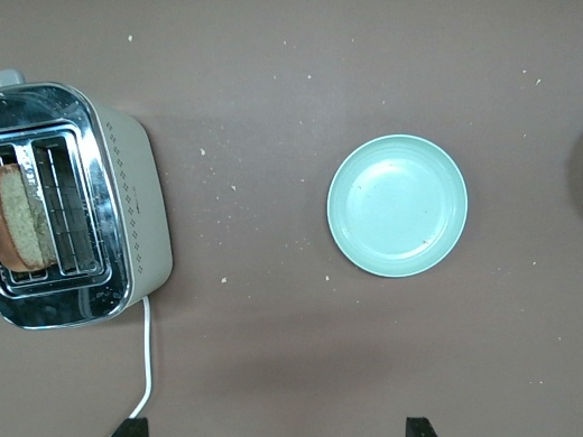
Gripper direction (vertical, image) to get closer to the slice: up.
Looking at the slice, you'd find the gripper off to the right in this shot.
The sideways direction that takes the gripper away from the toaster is right.
